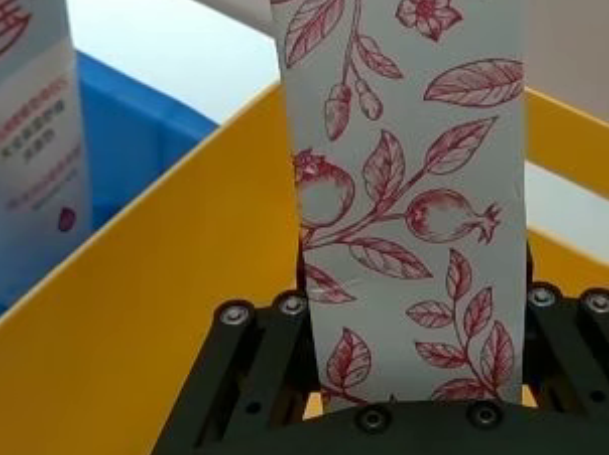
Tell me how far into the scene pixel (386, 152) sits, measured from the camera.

It's 4.9 inches away.

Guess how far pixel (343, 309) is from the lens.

That's 5.4 inches.

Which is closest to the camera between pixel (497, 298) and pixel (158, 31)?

Should be pixel (497, 298).

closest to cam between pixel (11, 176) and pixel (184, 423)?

It looks like pixel (184, 423) is nearer.

